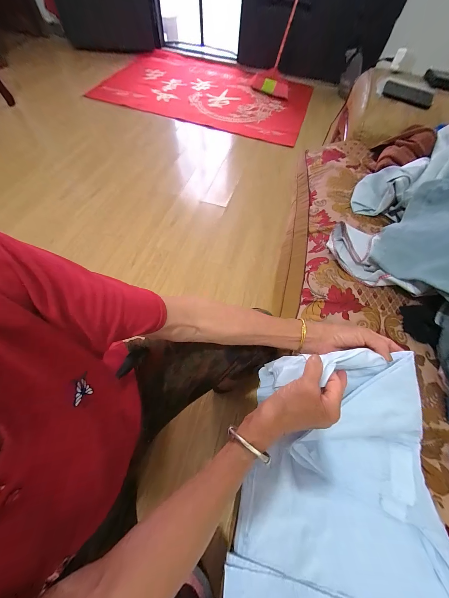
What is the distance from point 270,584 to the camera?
0.920ft

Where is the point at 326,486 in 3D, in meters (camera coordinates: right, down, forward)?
(0.146, 0.270, 0.308)

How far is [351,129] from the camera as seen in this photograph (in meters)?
0.780

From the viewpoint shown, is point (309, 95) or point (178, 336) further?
point (309, 95)

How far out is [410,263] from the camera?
436 millimetres

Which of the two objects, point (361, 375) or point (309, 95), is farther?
point (309, 95)

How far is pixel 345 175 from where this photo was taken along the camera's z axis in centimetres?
66.8

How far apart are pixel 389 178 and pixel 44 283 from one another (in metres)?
0.763

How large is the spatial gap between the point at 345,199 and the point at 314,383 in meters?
0.581

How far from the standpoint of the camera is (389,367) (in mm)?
319

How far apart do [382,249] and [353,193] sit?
24.9 cm

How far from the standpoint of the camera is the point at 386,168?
0.602 m

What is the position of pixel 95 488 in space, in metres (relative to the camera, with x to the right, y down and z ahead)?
(-0.158, 0.232, 0.262)

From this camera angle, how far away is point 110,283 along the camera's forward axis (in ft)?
0.811

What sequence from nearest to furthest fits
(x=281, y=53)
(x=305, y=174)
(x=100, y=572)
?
(x=100, y=572) → (x=305, y=174) → (x=281, y=53)

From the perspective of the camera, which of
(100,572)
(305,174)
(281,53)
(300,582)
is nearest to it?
(100,572)

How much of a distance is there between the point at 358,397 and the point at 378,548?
185mm

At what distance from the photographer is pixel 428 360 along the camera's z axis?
1.375 feet

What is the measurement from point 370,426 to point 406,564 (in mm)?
159

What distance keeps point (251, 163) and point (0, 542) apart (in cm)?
149.5

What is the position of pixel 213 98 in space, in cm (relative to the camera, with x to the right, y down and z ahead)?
(-10.1, -181.5, 193.1)

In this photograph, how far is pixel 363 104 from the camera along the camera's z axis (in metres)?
0.731

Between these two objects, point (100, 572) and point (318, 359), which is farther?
point (318, 359)
